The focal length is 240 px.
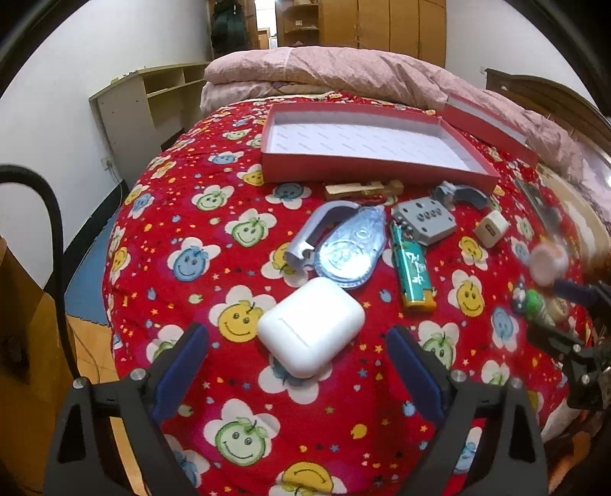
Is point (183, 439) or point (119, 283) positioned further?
point (119, 283)

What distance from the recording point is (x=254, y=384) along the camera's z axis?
0.113 meters

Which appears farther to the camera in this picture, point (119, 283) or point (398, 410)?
point (119, 283)

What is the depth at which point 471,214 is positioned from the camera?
191mm

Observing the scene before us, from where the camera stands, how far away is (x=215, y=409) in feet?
0.338

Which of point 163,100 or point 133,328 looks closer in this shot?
point 133,328

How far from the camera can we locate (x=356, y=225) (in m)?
0.166

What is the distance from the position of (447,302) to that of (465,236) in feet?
0.262

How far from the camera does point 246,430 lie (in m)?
0.097

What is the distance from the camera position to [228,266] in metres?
0.159

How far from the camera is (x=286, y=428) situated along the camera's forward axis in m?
0.098

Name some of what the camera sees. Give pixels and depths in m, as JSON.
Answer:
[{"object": "lighter", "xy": [414, 275], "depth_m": 0.141}, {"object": "earbud case", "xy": [311, 330], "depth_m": 0.114}, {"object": "bedspread", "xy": [237, 382], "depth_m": 0.113}]

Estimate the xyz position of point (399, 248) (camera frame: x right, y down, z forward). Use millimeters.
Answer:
(75, -9, 157)

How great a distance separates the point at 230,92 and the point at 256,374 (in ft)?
2.842

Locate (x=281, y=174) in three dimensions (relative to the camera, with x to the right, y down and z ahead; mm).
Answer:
(-13, -79, 204)

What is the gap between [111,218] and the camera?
106.6 cm

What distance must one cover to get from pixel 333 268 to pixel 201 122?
48.7 centimetres

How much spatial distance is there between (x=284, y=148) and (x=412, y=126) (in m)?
0.224
